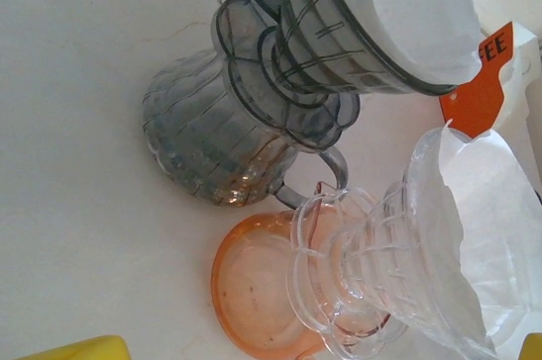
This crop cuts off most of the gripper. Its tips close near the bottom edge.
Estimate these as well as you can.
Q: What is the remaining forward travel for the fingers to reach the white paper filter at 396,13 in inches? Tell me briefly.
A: I'd say 3.4 in.
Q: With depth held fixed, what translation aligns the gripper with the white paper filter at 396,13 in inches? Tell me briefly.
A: I'd say 1.0 in right and 3.0 in up.
